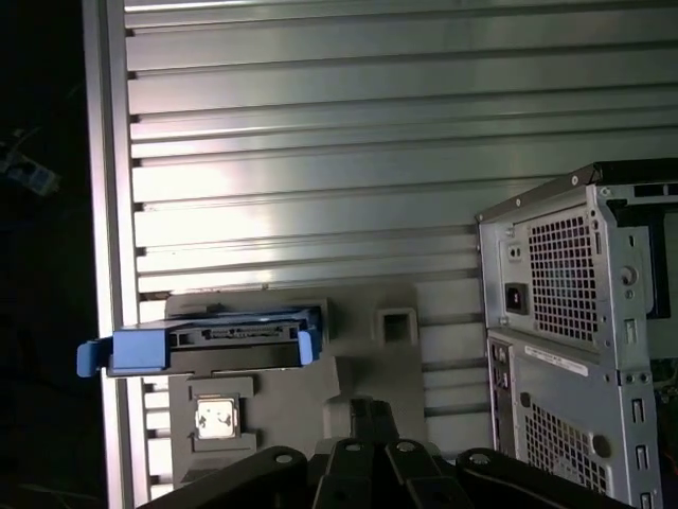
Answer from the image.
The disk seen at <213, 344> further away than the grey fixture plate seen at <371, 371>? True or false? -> False.
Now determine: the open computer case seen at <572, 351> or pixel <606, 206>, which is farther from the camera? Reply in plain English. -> Comparing pixel <606, 206> and the open computer case seen at <572, 351>, the more distant object is the open computer case seen at <572, 351>.
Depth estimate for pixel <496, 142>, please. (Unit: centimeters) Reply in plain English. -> Relative to the camera, pixel <496, 142> sits at a depth of 38.1 cm.
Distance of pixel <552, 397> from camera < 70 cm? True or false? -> True.
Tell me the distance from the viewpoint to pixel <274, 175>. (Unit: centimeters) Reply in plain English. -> The estimated depth of pixel <274, 175> from the camera is 37.4 cm.
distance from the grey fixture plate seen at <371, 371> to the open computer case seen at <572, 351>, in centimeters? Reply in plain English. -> The straight-line distance between the grey fixture plate seen at <371, 371> and the open computer case seen at <572, 351> is 16.7 cm.
